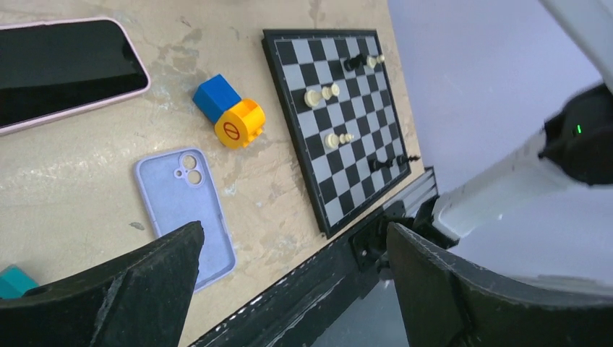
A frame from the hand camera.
whats closer to the camera the surface at (452,76) or the surface at (81,116) surface at (81,116)
The surface at (454,22) — depth, in m? Digits only. 0.685
how far apart the surface at (122,194) and the surface at (454,22)
[m] Digits only. 0.729
How far does the camera sit from the surface at (290,125), in m? Digits only. 0.457
Tell me the distance from the viewpoint to the surface at (465,242). [m] Digits only. 0.818
